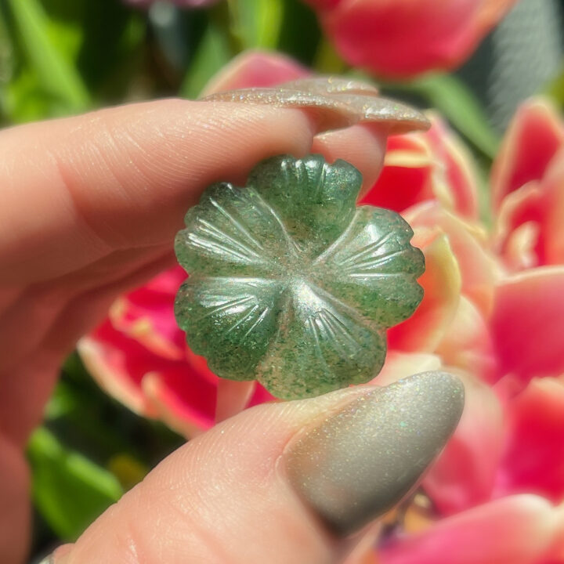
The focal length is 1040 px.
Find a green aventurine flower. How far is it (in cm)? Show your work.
Location: (294, 277)
Edge pixels: (186, 270), (421, 289)
Span in pixels = √((421 − 186)² + (289 − 270)²) = 236 px
Real span ≈ 2.6 cm
Depth = focal length × real span ÷ span in pixels = 1040 × 2.6 ÷ 236 = 11.5 cm
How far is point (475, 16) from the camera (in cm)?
16.0
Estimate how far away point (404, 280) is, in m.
0.116
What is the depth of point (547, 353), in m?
0.128
